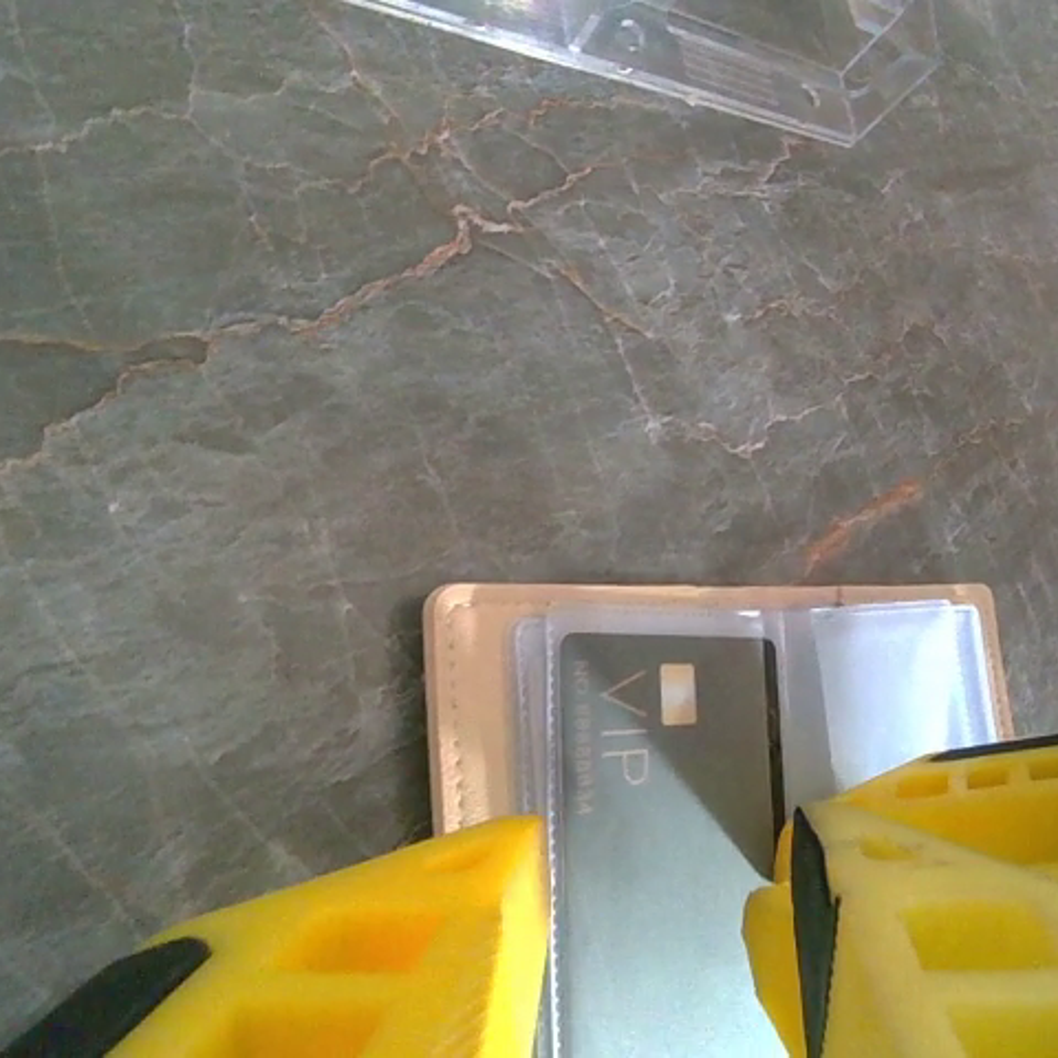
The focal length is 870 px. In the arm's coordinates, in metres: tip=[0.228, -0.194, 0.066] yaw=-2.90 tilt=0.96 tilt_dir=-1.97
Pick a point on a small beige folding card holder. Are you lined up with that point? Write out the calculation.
Small beige folding card holder: pixel (463, 706)
Going straight down, the gripper lands at: (445, 828)
Gap right in the picture ≈ 0.002 m
Gap up in the picture ≈ 0.019 m
Picture right, in the arm's axes = (cos(yaw), sin(yaw)) = (cos(-2.90), sin(-2.90)) = (-0.971, -0.239)
Picture up, in the arm's axes = (-sin(yaw), cos(yaw)) = (0.239, -0.971)
Move = gap right · picture right + gap up · picture up = 0.002 · (-0.971, -0.239) + 0.019 · (0.239, -0.971) = (0.003, -0.019) m
New position = tip + move = (0.228, -0.194) + (0.003, -0.019) = (0.231, -0.213) m
Length of the move = √(0.003² + (-0.019)²) = 0.019 m
Lined up (within 0.02 m)? 0.019 < 0.02, so yes
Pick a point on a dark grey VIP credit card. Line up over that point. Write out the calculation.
Dark grey VIP credit card: pixel (671, 739)
Going straight down, the gripper lands at: (445, 828)
Gap right in the picture ≈ 0.039 m
Gap up in the picture ≈ 0.014 m
Picture right, in the arm's axes = (cos(yaw), sin(yaw)) = (cos(-2.90), sin(-2.90)) = (-0.971, -0.239)
Picture up, in the arm's axes = (-sin(yaw), cos(yaw)) = (0.239, -0.971)
Move = gap right · picture right + gap up · picture up = 0.039 · (-0.971, -0.239) + 0.014 · (0.239, -0.971) = (-0.035, -0.023) m
New position = tip + move = (0.228, -0.194) + (-0.035, -0.023) = (0.193, -0.217) m
Length of the move = √((-0.035)² + (-0.023)²) = 0.042 m
Lined up before the move (within 0.02 m)? 0.042 ≥ 0.02, so no
